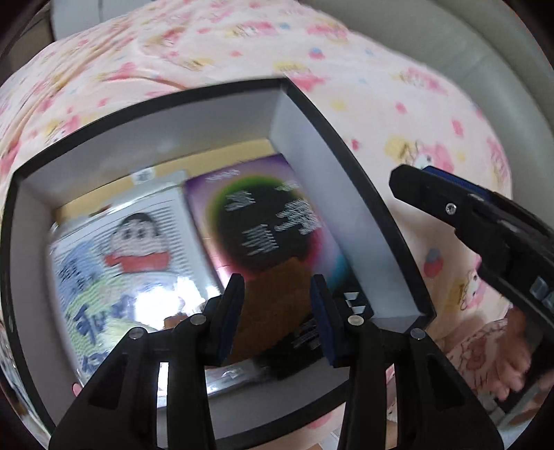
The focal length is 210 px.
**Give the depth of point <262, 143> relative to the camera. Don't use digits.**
Nine inches.

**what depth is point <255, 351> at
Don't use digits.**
Five inches.

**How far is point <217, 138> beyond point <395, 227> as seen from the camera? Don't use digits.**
Three inches.

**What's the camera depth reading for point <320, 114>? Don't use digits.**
Six inches.

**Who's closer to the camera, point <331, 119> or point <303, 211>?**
Point <303, 211>.

